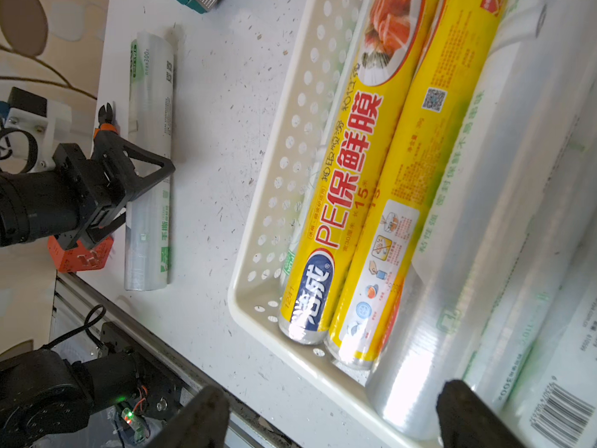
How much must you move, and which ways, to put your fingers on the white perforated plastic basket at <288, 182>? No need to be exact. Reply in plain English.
The white perforated plastic basket at <288, 182> is 1 inch to the left, 1 inch up and 6 inches forward.
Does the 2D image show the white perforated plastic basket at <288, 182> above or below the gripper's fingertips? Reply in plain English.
In the 2D image, the white perforated plastic basket at <288, 182> is above the gripper's fingertips.
